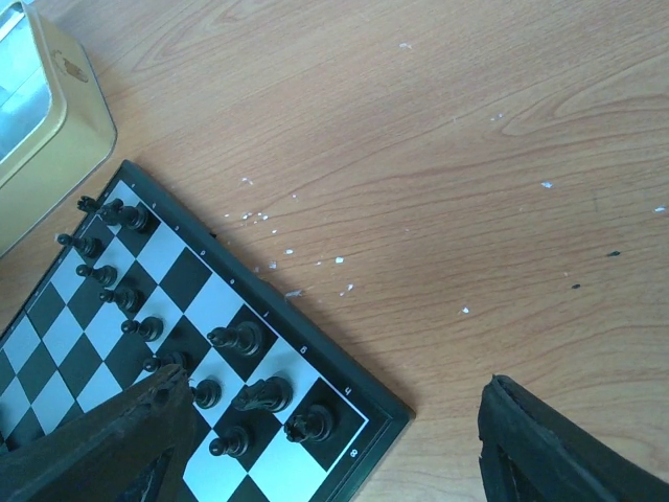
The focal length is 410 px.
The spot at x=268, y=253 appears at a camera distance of 26 cm.
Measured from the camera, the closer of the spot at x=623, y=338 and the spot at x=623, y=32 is the spot at x=623, y=338.
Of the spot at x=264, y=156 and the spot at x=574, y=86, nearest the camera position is the spot at x=574, y=86.
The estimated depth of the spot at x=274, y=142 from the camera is 28 cm.
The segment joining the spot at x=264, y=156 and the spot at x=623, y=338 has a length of 23 cm.
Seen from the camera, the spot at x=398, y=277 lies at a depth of 22 cm.
